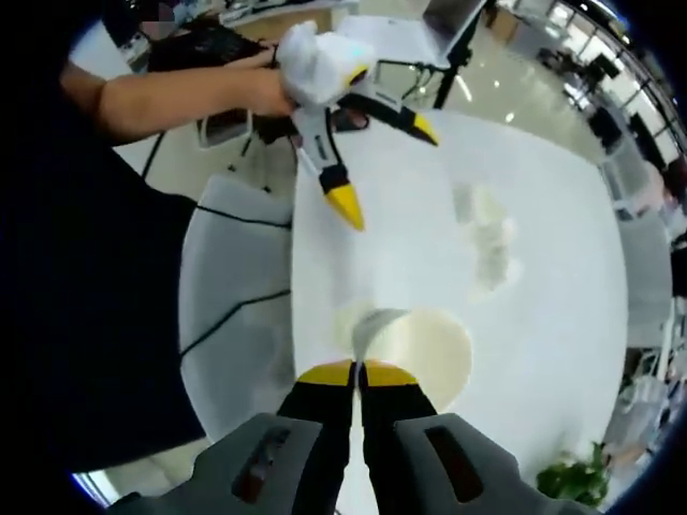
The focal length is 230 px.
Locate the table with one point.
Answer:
[559, 216]

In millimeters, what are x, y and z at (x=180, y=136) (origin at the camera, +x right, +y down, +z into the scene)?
(-1424, -1019, 1240)

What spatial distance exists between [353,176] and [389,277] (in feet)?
0.666

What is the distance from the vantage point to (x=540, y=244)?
1.315ft

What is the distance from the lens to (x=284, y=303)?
39.0 cm

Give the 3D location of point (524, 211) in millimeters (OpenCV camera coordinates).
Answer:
(397, -115, 415)

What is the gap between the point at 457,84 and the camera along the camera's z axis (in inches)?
60.81

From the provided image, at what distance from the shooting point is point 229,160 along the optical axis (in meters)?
1.227

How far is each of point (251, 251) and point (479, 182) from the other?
471mm

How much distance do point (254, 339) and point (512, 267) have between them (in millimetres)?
436

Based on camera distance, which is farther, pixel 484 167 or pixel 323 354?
pixel 484 167

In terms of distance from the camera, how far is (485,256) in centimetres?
37.1

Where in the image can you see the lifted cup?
(404,350)

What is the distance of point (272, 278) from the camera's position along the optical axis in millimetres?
373

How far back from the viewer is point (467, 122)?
46.4cm

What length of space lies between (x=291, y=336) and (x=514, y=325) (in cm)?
44.0

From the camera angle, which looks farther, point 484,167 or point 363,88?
point 484,167

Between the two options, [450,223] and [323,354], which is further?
[450,223]

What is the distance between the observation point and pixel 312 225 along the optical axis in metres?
0.395
